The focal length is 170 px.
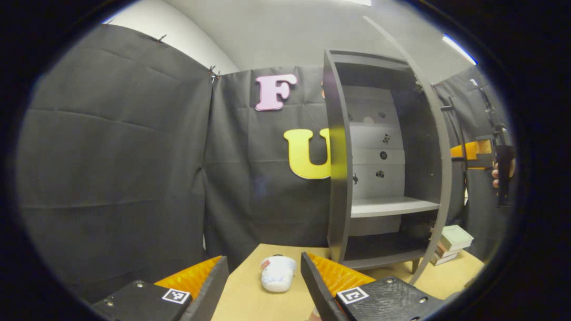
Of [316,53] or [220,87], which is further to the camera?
[316,53]

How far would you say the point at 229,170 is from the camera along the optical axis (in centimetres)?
101.4

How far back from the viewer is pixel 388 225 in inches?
26.77

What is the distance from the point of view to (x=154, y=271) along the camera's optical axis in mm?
482

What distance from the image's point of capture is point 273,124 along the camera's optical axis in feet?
3.473

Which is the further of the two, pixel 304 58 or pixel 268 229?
pixel 304 58

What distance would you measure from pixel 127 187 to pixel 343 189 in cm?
88.8

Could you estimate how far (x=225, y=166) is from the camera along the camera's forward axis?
102.1 centimetres

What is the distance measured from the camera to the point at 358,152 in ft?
2.509

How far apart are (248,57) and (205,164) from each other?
103.86 inches

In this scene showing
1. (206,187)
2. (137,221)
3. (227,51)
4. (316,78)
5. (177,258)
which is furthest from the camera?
(227,51)

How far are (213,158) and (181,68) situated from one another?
0.801 metres

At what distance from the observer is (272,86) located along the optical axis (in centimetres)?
114.8

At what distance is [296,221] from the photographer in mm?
916

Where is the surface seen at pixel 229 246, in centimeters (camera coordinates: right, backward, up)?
(-36.1, -94.4, -65.4)

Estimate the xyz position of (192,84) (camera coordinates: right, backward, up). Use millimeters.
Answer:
(-657, -987, 661)

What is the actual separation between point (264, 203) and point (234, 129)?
587mm
